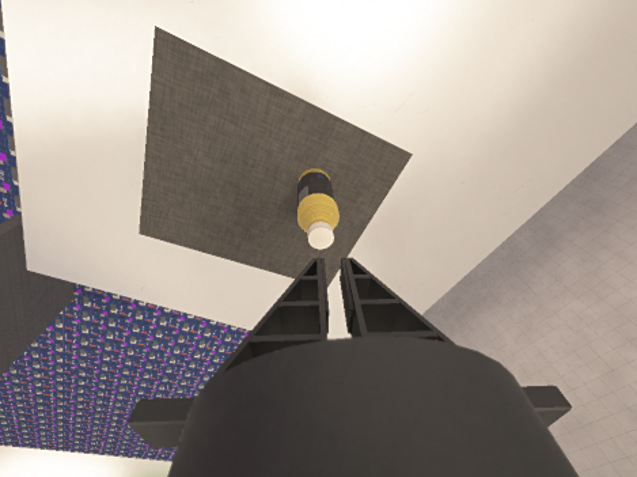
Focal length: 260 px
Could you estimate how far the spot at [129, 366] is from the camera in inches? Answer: 82
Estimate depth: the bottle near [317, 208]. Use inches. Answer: 12
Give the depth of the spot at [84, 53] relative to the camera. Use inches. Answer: 13
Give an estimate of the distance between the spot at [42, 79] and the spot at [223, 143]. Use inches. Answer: 9
